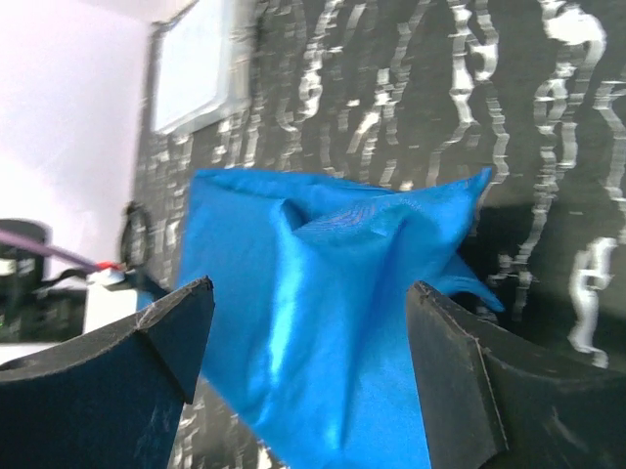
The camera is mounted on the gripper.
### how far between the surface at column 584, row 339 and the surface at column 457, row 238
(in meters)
0.075m

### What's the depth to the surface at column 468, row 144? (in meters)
0.243m

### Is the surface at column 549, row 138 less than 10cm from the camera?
No

